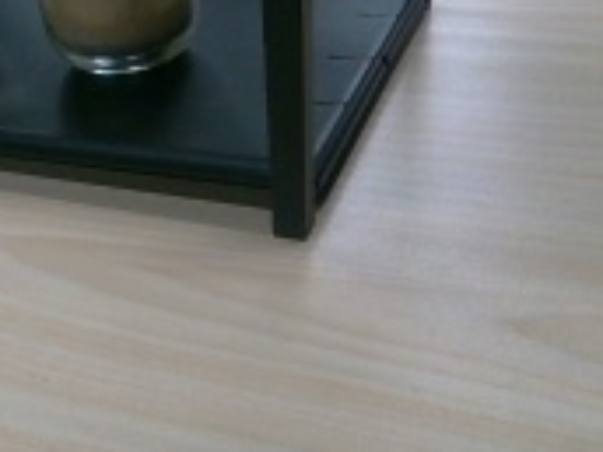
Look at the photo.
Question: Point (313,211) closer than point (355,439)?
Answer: Nope

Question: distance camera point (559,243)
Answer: 21.6 centimeters

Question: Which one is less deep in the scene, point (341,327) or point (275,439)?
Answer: Point (275,439)

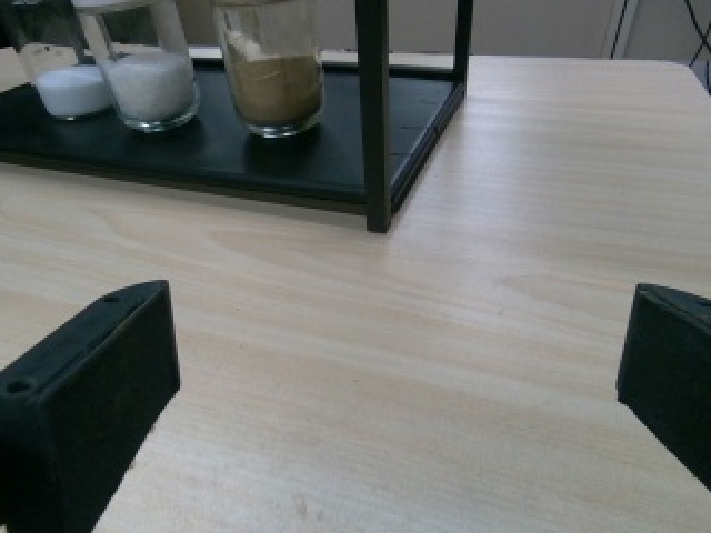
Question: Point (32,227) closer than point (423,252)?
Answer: Nope

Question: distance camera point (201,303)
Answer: 20.8 centimeters

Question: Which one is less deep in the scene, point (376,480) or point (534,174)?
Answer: Point (376,480)

